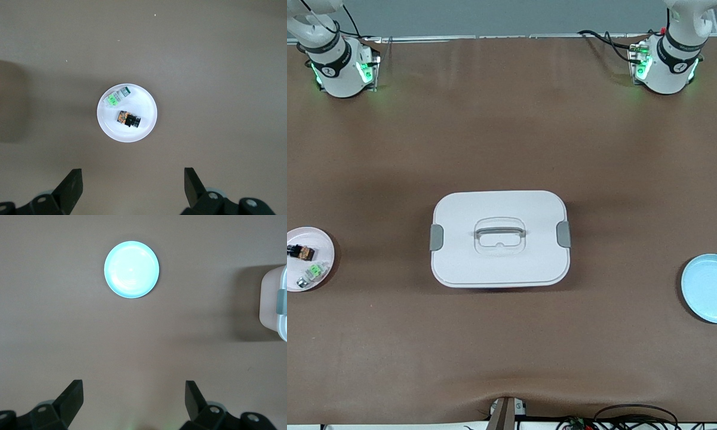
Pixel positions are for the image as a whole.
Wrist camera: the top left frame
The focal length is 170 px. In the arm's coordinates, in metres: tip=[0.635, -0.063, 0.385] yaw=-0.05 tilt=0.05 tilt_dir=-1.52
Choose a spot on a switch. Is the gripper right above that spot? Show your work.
Switch: pixel (128, 120)
Where the gripper would land: (139, 107)
Error right in the picture ≈ -0.033 m
Error up in the picture ≈ -0.035 m
Picture right, in the arm's axes = (cos(yaw), sin(yaw)) = (cos(-0.05), sin(-0.05)) = (0.999, -0.050)
Picture up, in the arm's axes = (-sin(yaw), cos(yaw)) = (0.050, 0.999)
Move = error right * picture right + error up * picture up = -0.033 * (0.999, -0.050) + (-0.035) * (0.050, 0.999) = (-0.035, -0.033) m
New position = tip + move = (0.635, -0.063) + (-0.035, -0.033) = (0.600, -0.096) m
Length of the move = sqrt((-0.035)^2 + (-0.033)^2) = 0.048 m
Lined up (within 0.02 m)? 0.048 >= 0.02, so no
